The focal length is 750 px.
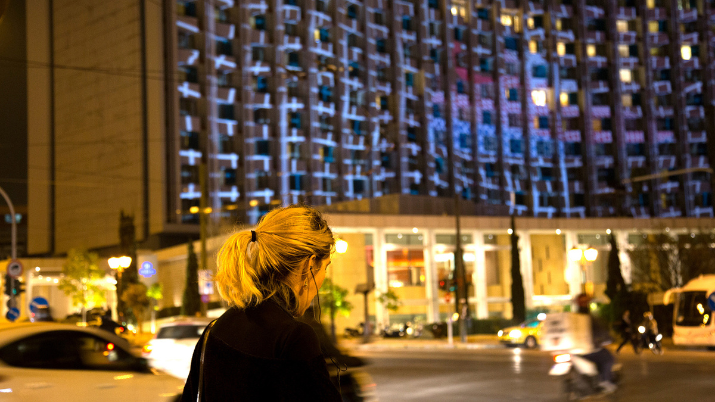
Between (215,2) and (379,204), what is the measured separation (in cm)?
2201

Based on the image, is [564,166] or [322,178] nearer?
[322,178]

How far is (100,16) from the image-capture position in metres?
67.1

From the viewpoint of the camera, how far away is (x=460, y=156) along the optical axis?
72.3m

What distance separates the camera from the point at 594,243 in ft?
191

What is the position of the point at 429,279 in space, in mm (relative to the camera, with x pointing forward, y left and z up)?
(52875, -5111, -5510)

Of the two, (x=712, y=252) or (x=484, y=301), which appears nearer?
(x=712, y=252)

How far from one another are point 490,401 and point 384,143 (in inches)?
2211

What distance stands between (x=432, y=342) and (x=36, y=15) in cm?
5551

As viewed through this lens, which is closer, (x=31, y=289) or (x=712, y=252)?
(x=712, y=252)

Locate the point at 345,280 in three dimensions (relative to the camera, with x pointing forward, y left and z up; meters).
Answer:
(50.47, 0.82, -5.38)

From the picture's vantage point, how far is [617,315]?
32250 millimetres

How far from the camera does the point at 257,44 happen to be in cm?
6375

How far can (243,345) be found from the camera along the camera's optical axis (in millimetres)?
2084

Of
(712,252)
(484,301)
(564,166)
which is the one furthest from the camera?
(564,166)

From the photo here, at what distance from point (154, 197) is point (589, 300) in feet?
167

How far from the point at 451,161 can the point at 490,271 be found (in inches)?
666

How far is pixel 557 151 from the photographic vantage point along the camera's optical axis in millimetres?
76312

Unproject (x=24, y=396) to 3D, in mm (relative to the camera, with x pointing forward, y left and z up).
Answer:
(7375, 3283, -1930)

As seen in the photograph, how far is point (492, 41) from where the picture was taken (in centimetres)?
7662

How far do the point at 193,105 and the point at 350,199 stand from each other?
15690 millimetres

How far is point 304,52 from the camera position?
6544cm

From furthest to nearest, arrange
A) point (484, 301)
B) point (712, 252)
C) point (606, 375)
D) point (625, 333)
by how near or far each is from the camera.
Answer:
point (484, 301), point (712, 252), point (625, 333), point (606, 375)
